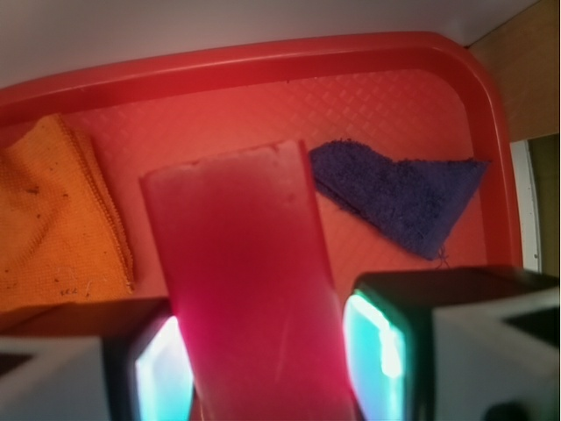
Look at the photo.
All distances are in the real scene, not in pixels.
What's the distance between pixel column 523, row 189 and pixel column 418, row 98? roughly 3.0 inches
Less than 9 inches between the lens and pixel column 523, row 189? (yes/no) yes
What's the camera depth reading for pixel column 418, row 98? roughly 6.2 inches
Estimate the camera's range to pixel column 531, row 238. roughly 5.7 inches
